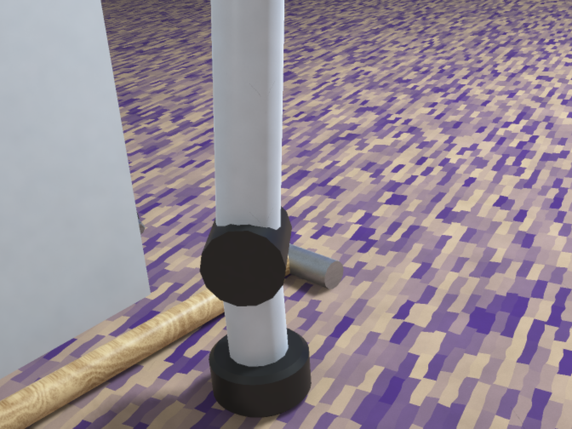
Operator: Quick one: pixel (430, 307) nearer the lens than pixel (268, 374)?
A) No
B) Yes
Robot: A
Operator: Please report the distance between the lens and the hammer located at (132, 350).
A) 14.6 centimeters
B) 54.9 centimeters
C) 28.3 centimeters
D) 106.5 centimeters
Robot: B
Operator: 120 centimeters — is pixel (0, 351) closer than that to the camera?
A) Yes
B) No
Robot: A
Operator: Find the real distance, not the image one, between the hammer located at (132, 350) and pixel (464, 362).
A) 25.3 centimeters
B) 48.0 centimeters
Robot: A
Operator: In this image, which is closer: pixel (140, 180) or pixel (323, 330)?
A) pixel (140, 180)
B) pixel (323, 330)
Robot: B
